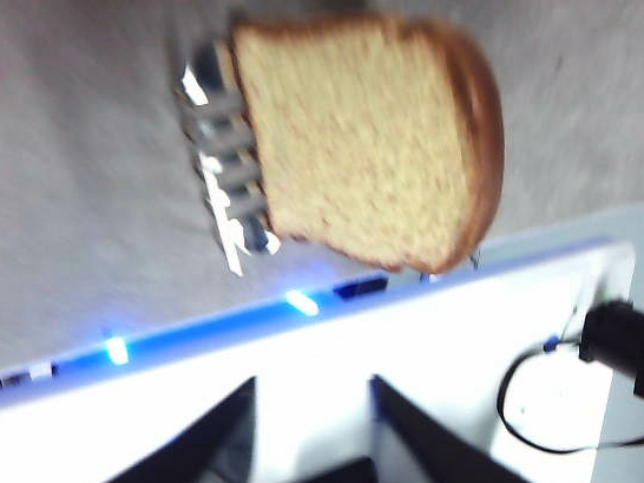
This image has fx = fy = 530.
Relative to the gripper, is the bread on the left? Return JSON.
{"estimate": false}
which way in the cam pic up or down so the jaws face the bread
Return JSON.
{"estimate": "up"}
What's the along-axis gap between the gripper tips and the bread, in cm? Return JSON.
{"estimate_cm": 12.4}
